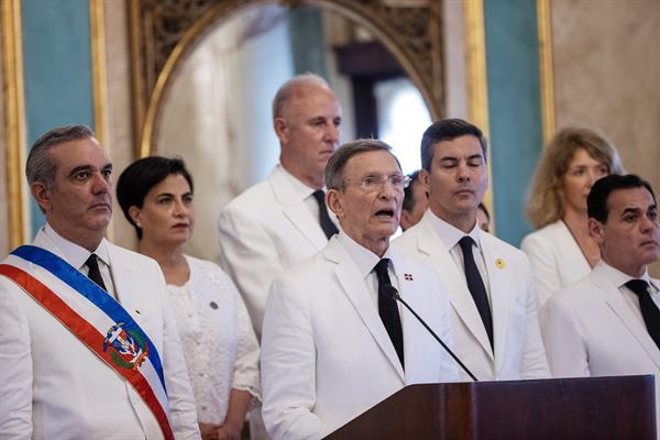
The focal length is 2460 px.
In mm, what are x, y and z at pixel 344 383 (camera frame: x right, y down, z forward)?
(39, 429, 6453)

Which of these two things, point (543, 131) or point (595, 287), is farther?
point (543, 131)

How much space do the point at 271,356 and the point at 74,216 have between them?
0.64 meters

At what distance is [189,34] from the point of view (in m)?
11.3

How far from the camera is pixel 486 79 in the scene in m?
11.9

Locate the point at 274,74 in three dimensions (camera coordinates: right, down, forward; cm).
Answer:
(-28, -73, 1237)

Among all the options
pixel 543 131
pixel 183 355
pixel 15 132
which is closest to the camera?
pixel 183 355

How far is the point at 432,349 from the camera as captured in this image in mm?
6680

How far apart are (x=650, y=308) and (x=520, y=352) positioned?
687mm

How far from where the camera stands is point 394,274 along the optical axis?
269 inches

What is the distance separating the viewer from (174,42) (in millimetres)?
11242

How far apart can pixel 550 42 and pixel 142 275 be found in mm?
5671

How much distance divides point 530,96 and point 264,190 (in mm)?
3592

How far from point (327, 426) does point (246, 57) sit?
594cm

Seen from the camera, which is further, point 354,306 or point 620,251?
point 620,251

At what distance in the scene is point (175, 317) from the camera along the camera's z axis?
770 centimetres

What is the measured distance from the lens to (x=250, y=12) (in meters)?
11.7

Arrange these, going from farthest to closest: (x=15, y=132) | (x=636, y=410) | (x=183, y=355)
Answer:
(x=15, y=132)
(x=183, y=355)
(x=636, y=410)

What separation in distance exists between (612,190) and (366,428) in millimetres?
2654

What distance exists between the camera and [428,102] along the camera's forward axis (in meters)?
11.9

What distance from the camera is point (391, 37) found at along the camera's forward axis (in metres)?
11.9

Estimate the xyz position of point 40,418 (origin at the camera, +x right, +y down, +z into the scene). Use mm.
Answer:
(-718, 492, 6090)

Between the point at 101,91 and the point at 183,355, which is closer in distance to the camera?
the point at 183,355
